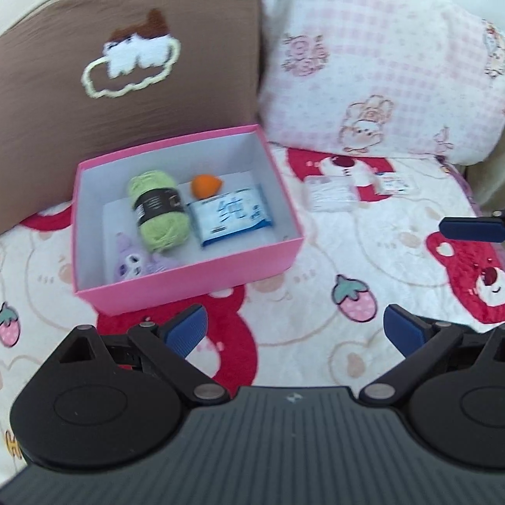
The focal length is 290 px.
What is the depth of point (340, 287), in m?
0.436
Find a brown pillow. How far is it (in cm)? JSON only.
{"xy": [83, 79], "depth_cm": 29.5}
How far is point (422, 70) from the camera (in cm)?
44.3
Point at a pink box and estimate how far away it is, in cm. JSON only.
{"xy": [236, 155], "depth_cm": 46.3}
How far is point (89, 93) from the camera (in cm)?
31.0
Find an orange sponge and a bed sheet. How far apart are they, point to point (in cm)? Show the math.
Orange sponge: pixel (204, 186), depth: about 44.5 cm
Bed sheet: pixel (308, 325), depth: about 40.0 cm
Difference in the image plane: about 26.3 cm
Depth difference = 44.5 - 40.0 = 4.5 cm
Straight-line distance = sqrt(difference in the image plane^2 + depth difference^2) = sqrt(26.3^2 + 4.5^2) = 26.7 cm
